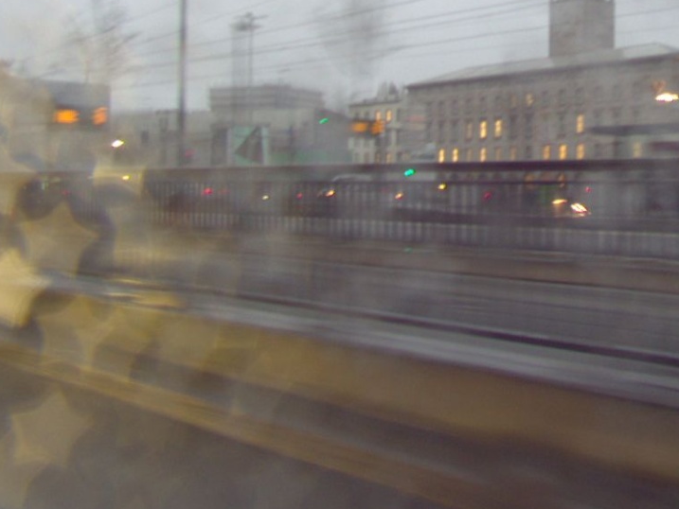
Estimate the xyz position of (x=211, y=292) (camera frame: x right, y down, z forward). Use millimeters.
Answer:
(-2249, 650, 17875)

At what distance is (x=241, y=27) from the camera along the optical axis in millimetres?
21961

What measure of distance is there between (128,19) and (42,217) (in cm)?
1593

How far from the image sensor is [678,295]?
10.2 m

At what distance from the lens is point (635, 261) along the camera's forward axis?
495 inches

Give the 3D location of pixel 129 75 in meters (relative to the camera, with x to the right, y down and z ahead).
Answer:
(-5.23, -4.44, 24.61)

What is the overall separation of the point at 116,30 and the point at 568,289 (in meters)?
16.3

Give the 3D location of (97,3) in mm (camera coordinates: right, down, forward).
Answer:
(-5916, -6071, 23981)

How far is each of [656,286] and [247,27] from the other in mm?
14081

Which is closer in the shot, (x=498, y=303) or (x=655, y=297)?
(x=655, y=297)

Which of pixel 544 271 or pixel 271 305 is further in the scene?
pixel 271 305

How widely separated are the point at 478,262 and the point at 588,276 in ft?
5.98

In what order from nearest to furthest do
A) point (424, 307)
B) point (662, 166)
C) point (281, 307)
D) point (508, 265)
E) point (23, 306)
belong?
point (23, 306) → point (508, 265) → point (424, 307) → point (281, 307) → point (662, 166)

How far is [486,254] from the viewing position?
41.8 feet

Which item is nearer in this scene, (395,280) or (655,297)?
(655,297)

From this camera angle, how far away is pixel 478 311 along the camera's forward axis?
1257cm

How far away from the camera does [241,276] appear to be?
16.9 metres

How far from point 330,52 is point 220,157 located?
33394 millimetres

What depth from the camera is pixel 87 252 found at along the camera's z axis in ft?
28.0

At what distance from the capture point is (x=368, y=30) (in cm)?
1646

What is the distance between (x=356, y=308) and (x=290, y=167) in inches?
2519

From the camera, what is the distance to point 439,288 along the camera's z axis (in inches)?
518

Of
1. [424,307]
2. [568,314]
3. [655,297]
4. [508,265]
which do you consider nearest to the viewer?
[655,297]
